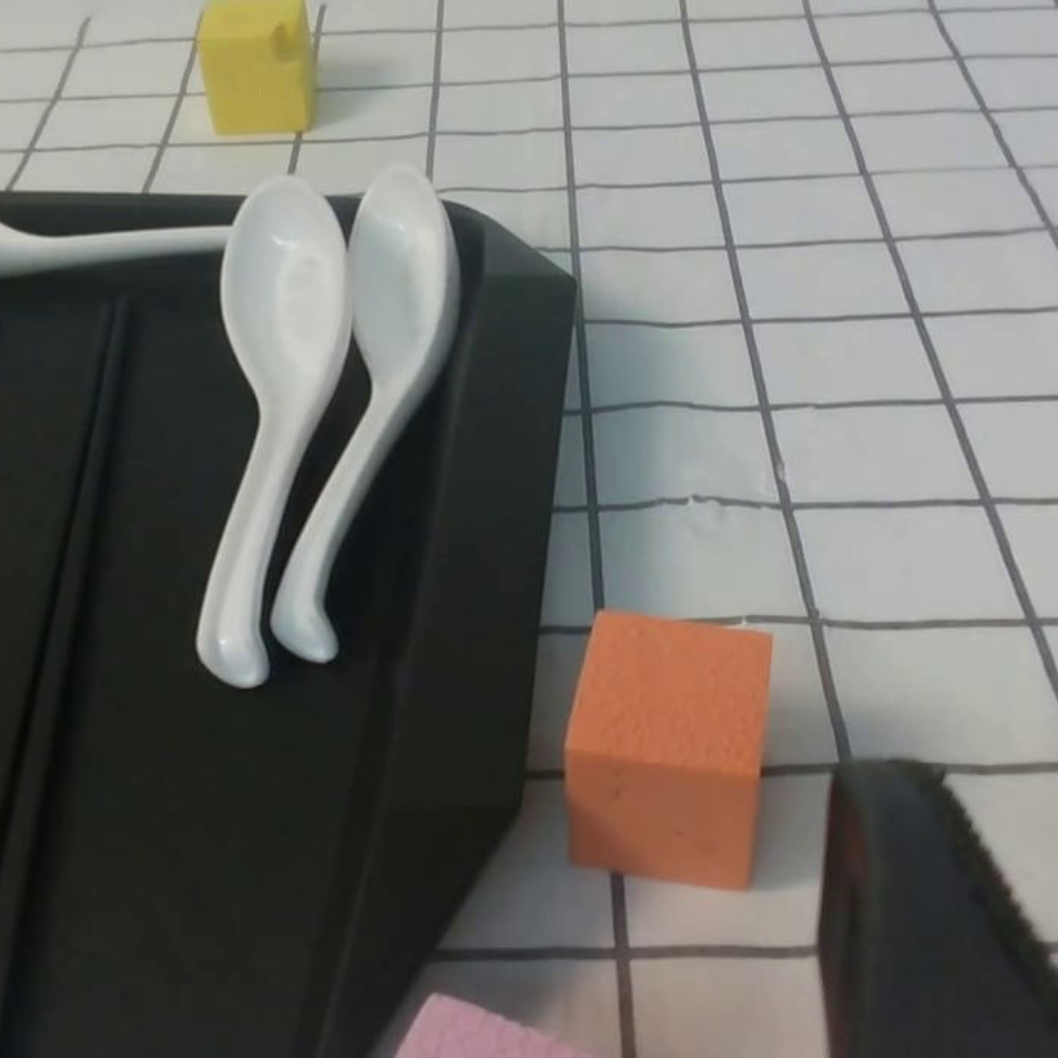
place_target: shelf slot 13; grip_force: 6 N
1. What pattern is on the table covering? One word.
Grid
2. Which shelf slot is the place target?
Shelf slot 13
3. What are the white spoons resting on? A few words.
The black tray
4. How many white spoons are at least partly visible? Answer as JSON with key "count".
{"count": 3}
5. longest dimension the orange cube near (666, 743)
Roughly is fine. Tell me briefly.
Probably 50 mm.
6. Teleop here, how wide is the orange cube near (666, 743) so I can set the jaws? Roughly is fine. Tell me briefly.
Approximately 35 mm.
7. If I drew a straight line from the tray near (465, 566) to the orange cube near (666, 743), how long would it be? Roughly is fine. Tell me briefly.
Roughly 72 mm.
